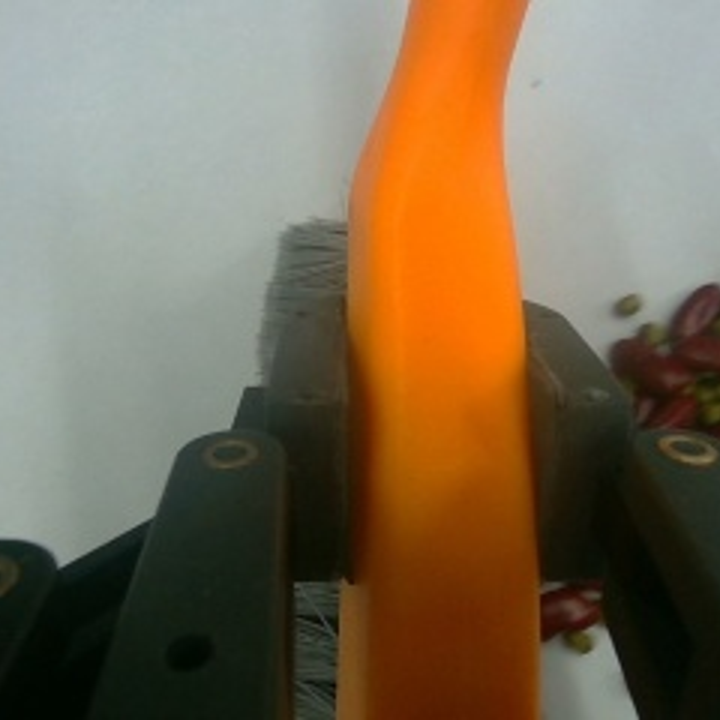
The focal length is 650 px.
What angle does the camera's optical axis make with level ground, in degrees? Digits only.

73

